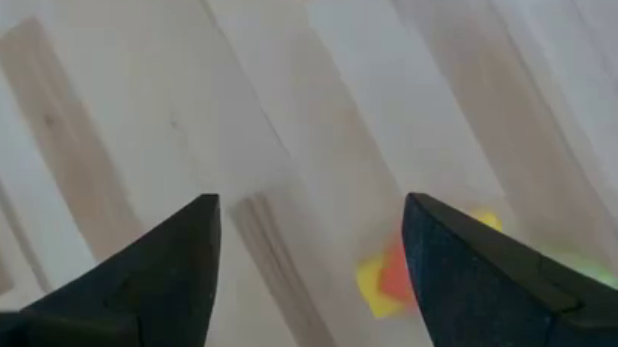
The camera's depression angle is 78°.
